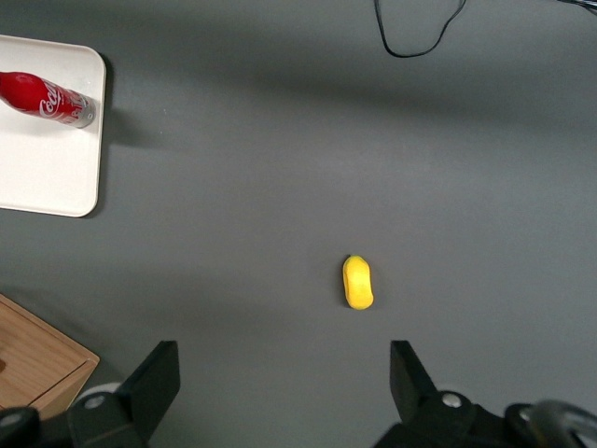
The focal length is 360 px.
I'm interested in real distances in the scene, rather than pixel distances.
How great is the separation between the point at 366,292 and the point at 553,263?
0.34 meters

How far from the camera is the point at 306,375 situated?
0.62 m

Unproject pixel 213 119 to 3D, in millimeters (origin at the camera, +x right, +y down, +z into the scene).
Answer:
(-144, -170, 578)

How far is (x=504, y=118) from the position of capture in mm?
588

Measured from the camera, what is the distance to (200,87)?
1.879 feet

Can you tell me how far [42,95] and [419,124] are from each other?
0.54 metres

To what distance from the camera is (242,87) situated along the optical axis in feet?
1.88

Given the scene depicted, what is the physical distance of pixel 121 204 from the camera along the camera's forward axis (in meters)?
0.59

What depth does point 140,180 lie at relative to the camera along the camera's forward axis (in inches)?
23.05

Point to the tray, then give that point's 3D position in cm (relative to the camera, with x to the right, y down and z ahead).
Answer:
(46,168), at (-41.7, -9.1, 57.8)

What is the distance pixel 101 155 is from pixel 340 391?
1.862ft

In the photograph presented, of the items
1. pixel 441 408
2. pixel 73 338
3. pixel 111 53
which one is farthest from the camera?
pixel 73 338

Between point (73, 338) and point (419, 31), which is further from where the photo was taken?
point (73, 338)

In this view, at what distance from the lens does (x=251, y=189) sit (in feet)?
1.94

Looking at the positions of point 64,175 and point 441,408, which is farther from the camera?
point 64,175

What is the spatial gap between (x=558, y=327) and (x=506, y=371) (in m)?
0.12

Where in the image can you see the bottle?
(44, 97)

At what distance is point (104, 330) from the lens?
0.61m

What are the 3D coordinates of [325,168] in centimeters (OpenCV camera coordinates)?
(3.6, -9.2, 58.9)
